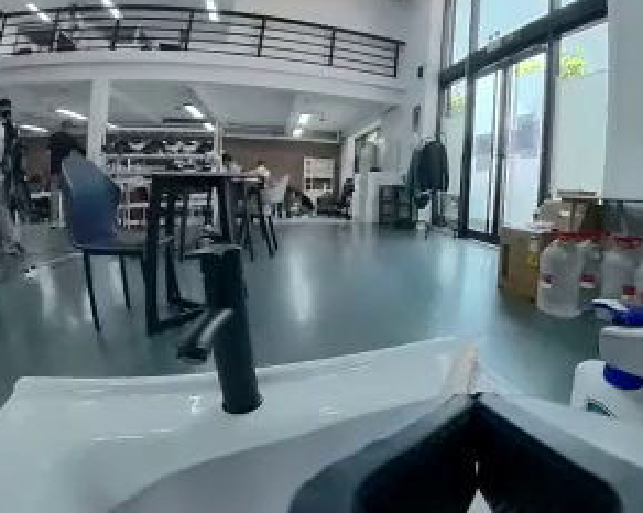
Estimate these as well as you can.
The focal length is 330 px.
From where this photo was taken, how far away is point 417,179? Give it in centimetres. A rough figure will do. Roughly 448 centimetres
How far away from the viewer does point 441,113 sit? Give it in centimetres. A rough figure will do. Roughly 475 centimetres
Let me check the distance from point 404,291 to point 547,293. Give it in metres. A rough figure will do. Roughly 0.97 metres
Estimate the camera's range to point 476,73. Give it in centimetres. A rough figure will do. Roughly 372 centimetres
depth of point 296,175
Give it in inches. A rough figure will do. Roughly 342 inches
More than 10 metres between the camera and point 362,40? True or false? False
